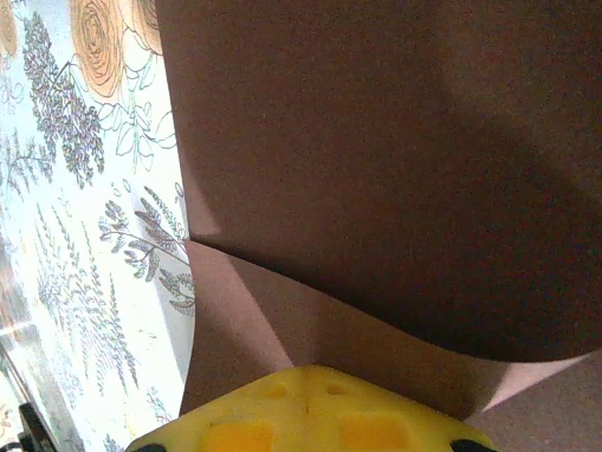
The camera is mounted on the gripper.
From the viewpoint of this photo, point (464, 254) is 63 mm away.
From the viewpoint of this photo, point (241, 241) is 103 mm away.
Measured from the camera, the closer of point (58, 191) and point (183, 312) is point (183, 312).
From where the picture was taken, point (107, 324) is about 198 mm away.
